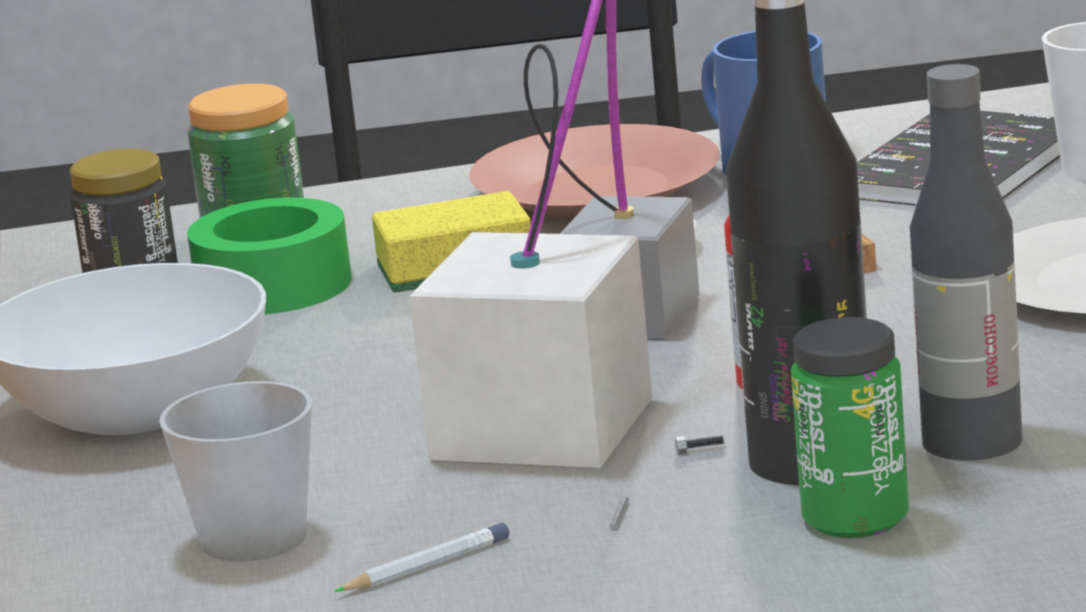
measured distance the bolt at x=696, y=443 to the cup at x=243, y=466: 0.29 m
the plate at x=590, y=158 depth (from camera): 2.45 m
larger camera distance the jar at x=243, y=146 or the cup at x=243, y=466: the jar
estimated depth of the surface at x=642, y=597: 1.74 m
proximity winner the bolt at x=696, y=443 vs the surface at x=118, y=150: the bolt at x=696, y=443
the surface at x=664, y=193 camera distance: 2.32 m
range to the surface at x=477, y=168: 2.40 m
